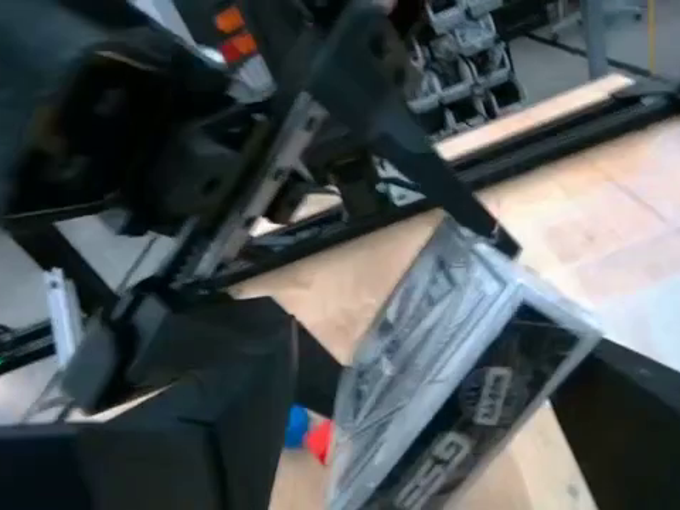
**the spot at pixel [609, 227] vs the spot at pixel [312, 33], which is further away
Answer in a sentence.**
Checking the spot at pixel [609, 227] against the spot at pixel [312, 33], the farther from the camera turns out to be the spot at pixel [609, 227].

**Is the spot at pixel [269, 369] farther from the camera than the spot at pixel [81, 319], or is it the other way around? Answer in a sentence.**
In terms of distance to the camera, between the spot at pixel [269, 369] and the spot at pixel [81, 319] the larger belongs to the spot at pixel [81, 319].

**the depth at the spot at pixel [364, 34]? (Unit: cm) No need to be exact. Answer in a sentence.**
The camera sees the spot at pixel [364, 34] at a depth of 13 cm.

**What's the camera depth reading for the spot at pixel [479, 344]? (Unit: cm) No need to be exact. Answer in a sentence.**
The camera depth at the spot at pixel [479, 344] is 8 cm.

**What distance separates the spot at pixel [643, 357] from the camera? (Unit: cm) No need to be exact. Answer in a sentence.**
The range from the camera to the spot at pixel [643, 357] is 8 cm.

